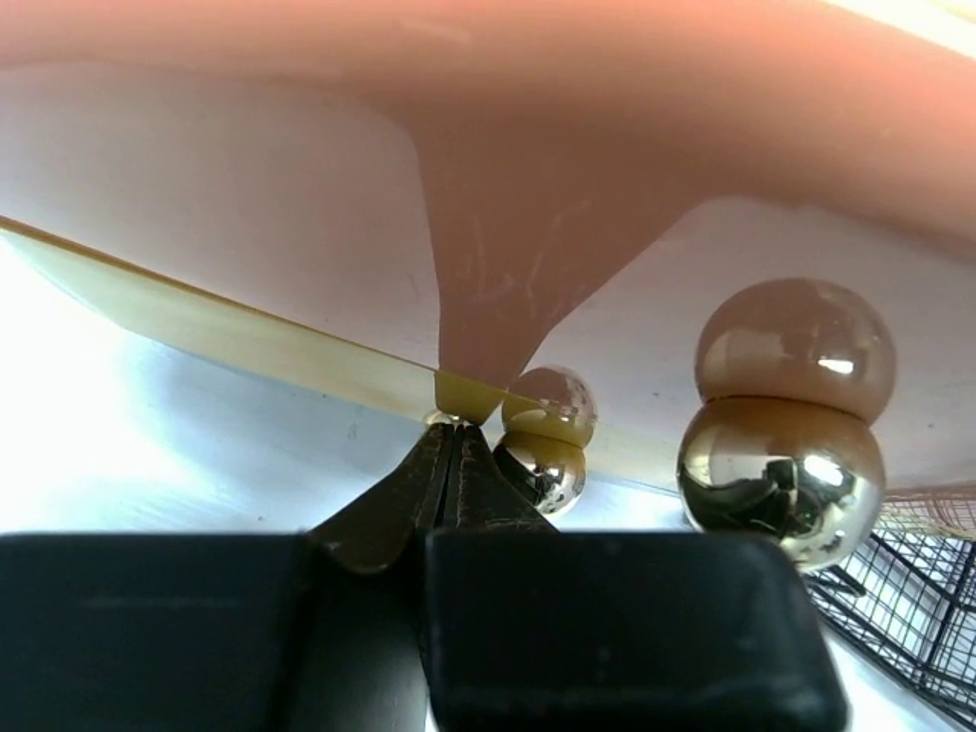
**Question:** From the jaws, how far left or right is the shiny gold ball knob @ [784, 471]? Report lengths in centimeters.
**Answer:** 4cm right

